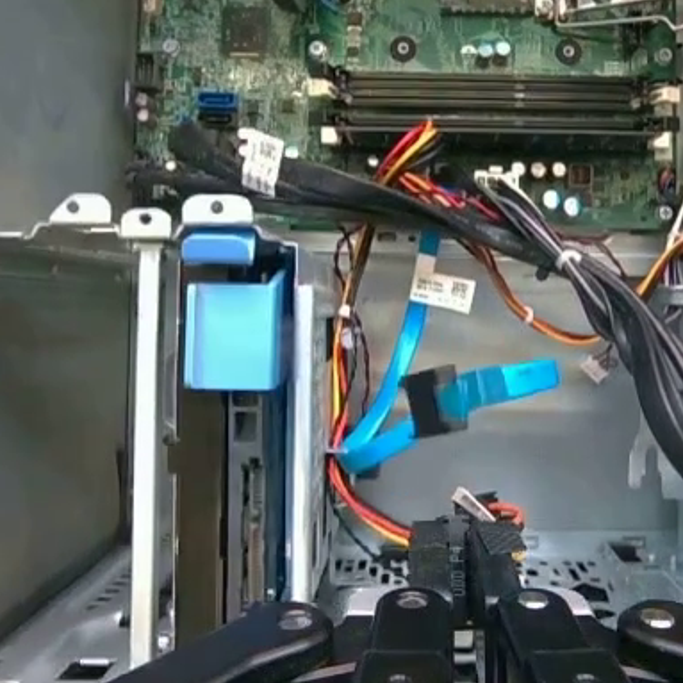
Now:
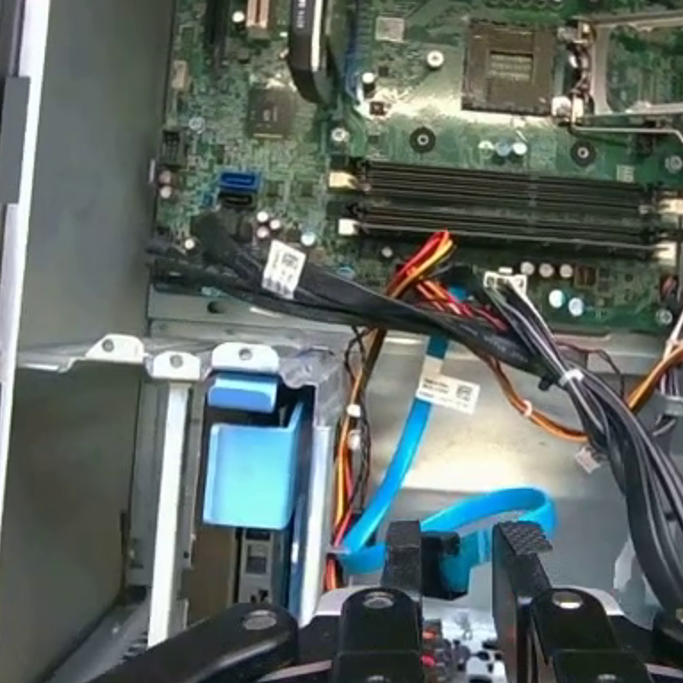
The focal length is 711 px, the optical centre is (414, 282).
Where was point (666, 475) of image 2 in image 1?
[676, 352]
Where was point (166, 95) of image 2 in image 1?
[139, 20]
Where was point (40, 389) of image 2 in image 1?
[13, 291]
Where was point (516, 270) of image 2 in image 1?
[506, 169]
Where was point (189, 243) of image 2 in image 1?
[170, 164]
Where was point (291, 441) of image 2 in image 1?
[273, 298]
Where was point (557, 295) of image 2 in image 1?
[551, 195]
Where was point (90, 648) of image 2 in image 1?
[88, 574]
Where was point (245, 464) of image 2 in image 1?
[226, 323]
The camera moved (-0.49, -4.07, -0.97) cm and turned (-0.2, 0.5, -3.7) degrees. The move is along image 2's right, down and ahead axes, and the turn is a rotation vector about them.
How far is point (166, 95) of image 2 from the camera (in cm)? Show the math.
Match in image 1: (139, 20)
Lens distortion: small
With the camera's turn undone = (139, 20) rotated by (0.2, -0.5, 3.7) degrees = (149, -1)
Parallax in y = -1 - 95 = -96 px
Pixels from centre = -1 - 282 = -283 px
Depth = (focal length · move down - pixels from centre · move ahead) / parallax = (711 · (-4.07) - (-283) · (-0.97)) / (-96) = (-2893.77 - 274.51) / (-96) = -3168.28 / (-96) = 33.0 cm
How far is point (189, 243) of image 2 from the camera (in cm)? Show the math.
Match in image 1: (170, 164)
Lens distortion: small
With the camera's turn undone = (170, 164) rotated by (0.2, -0.5, 3.7) degrees = (171, 145)
Parallax in y = 145 - 243 = -98 px
Pixels from centre = 145 - 282 = -137 px
Depth = (focal length · move down - pixels from centre · move ahead) / parallax = (711 · (-4.07) - (-137) · (-0.97)) / (-98) = (-2893.77 - 132.89) / (-98) = -3026.66 / (-98) = 30.9 cm
